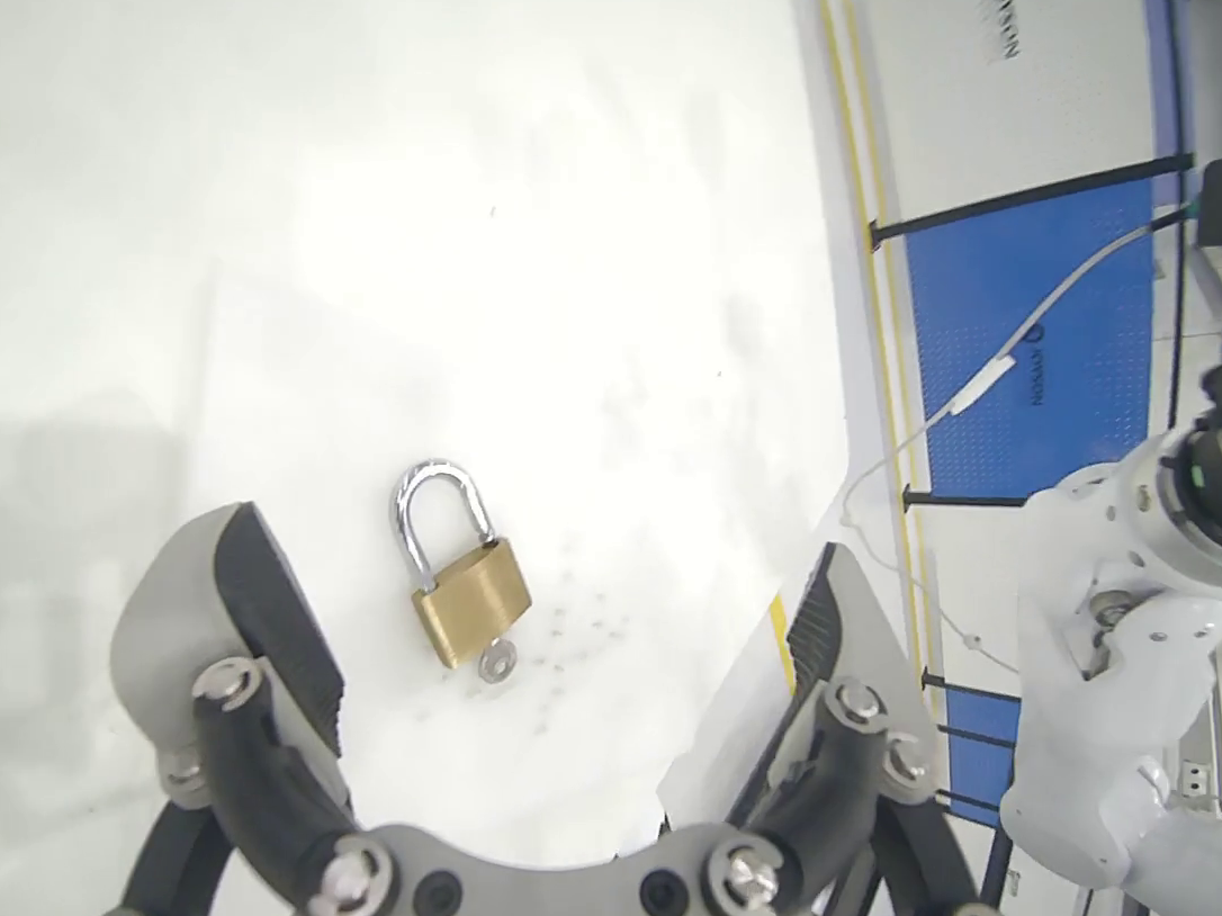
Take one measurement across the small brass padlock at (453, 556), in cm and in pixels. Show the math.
Actual size ≈ 7.6 cm
Endpoints: (414, 467), (492, 644)
Size in pixels = √((492 − 414)² + (644 − 467)²) = 193 px
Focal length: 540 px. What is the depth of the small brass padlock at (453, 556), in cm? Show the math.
Distance from the camera = focal length × actual size / size in pixels = 540 × 7.6 / 193 = 21.3 cm
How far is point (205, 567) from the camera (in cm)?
8.9
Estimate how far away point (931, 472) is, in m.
2.665
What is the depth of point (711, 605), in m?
0.375
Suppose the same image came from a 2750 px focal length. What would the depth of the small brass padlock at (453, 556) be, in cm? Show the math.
Distance from the camera = focal length × actual size / size in pixels = 2750 × 7.6 / 193 = 108.3 cm
